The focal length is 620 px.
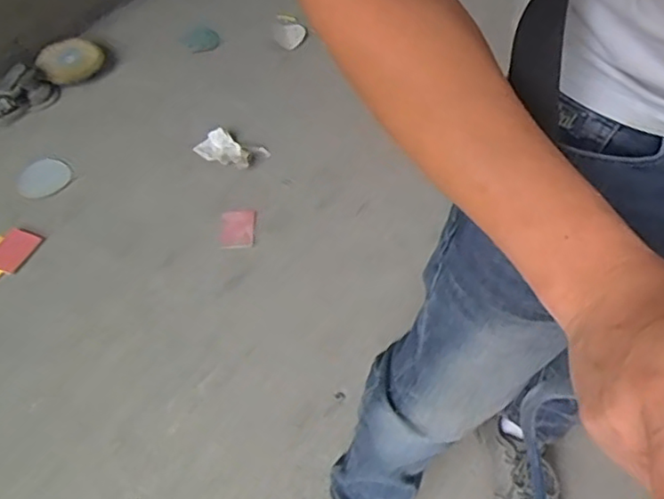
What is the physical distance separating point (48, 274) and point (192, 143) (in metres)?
0.450

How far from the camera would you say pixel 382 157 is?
1431mm

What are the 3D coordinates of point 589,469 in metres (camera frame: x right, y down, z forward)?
(0.411, 0.347, 1.001)

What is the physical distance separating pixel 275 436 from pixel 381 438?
38.5cm

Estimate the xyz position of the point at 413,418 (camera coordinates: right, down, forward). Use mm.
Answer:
(86, 175, 660)

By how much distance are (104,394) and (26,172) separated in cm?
57.1

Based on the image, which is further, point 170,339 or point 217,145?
point 217,145

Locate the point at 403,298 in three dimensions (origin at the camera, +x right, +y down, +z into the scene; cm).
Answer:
(14.3, 9.4, 123.3)

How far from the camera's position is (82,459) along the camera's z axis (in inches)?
41.55

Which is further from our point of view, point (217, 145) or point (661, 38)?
point (217, 145)

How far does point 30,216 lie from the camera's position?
1.333 meters

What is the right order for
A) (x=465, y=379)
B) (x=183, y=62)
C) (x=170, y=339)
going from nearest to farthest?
1. (x=465, y=379)
2. (x=170, y=339)
3. (x=183, y=62)

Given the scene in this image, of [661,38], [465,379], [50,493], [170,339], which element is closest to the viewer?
[661,38]

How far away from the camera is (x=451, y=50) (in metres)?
0.334

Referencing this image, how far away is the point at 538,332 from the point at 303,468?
62.3cm

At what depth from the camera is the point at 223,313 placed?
48.17 inches

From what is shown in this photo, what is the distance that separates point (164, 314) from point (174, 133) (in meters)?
0.515

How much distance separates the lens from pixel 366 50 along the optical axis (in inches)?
13.40

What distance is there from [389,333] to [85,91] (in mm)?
1014

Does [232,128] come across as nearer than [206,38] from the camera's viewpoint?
Yes

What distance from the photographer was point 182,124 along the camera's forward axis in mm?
1542

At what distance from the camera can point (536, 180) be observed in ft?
1.056

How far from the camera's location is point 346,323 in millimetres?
1223
